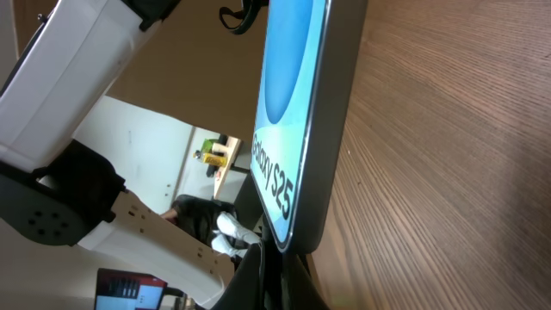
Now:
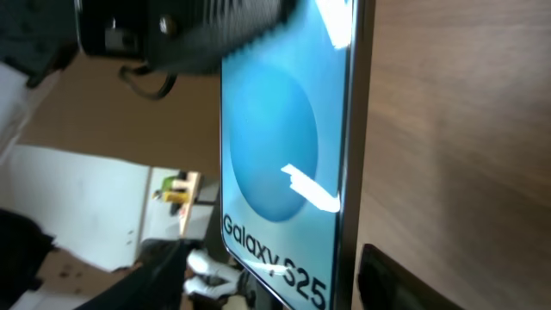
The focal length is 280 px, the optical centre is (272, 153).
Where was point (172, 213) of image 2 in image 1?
[209, 175]
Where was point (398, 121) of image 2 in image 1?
[494, 121]
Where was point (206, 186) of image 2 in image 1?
[243, 153]
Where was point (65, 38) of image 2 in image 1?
out of view
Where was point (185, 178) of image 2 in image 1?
[225, 143]
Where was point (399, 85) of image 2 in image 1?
[503, 79]
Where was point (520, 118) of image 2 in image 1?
out of view
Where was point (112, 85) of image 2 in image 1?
[174, 42]
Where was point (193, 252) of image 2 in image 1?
[222, 214]
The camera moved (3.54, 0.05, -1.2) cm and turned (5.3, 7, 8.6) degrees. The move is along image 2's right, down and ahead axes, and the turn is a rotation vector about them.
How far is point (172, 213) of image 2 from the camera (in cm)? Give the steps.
In image 1: (209, 175)
Lens distortion: small
Without the rotation = (209, 175) rotated by (-5.3, -7, -8.6) degrees = (177, 215)
Disparity in x = 177 − 172 = 5 px, too small to triangulate
Depth by eye ≈ 189.8 cm
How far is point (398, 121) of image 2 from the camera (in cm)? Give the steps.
In image 1: (494, 121)
Lens distortion: small
Without the rotation = (494, 121) rotated by (-5.3, -7, -8.6) degrees = (437, 121)
Disparity in x = 437 − 398 = 39 px
Pixels from centre = 437 − 272 = 165 px
Depth = (focal length × move right − pixels from centre × move ahead) / disparity = (280 × 3.54 − 165 × (-1.2)) / 39 = (991.2 − (-198)) / 39 = 1189.2 / 39 = 30.5 cm
